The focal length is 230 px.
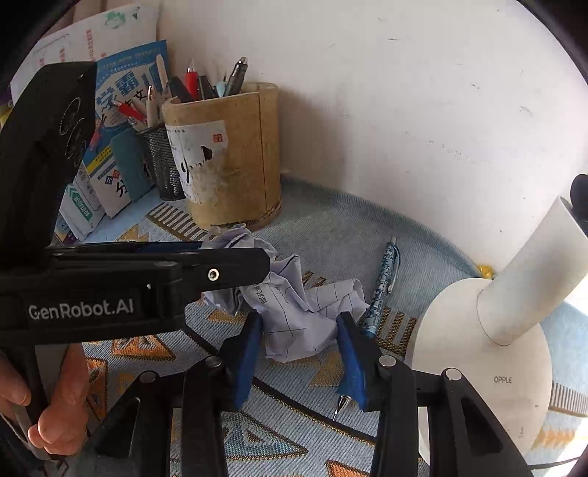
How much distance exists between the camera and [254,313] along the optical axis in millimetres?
116

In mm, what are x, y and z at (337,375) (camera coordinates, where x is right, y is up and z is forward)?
(23, -66, 117)

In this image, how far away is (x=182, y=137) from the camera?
122 mm

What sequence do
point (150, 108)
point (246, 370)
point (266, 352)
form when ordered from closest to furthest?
point (246, 370) → point (266, 352) → point (150, 108)

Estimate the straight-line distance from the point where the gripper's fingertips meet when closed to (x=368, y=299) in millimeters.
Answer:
53

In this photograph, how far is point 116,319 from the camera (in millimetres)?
42

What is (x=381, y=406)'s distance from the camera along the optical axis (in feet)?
0.202

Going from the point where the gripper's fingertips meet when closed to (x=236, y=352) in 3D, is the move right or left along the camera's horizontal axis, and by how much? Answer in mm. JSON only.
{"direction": "left", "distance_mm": 25}

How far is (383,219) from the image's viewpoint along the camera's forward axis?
188mm

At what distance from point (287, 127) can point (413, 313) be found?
0.616ft

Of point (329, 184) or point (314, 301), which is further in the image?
point (329, 184)

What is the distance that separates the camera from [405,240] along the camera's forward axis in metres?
0.175

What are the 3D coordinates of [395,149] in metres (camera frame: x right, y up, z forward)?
(0.077, 0.086, 0.148)

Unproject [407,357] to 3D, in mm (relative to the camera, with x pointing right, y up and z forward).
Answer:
(68, -59, 117)

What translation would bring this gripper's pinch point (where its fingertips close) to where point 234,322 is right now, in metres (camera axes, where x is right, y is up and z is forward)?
(-0.041, -0.004, 0.010)

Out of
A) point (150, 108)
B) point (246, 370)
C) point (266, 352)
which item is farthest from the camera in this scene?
point (150, 108)

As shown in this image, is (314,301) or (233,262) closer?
(233,262)

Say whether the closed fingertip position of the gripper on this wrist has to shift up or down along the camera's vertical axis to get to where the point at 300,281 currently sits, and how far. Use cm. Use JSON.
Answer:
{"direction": "up", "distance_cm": 2.4}

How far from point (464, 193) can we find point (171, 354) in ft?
0.790

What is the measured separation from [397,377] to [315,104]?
19.3 centimetres

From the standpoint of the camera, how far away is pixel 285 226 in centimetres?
19.7

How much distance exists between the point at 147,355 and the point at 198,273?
10.0 cm

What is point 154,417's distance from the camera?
48 mm

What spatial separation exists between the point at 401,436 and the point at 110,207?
34.1 centimetres

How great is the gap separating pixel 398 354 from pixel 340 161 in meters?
0.160

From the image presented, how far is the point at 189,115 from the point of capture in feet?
0.358

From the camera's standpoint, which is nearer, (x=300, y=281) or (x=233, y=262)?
(x=233, y=262)
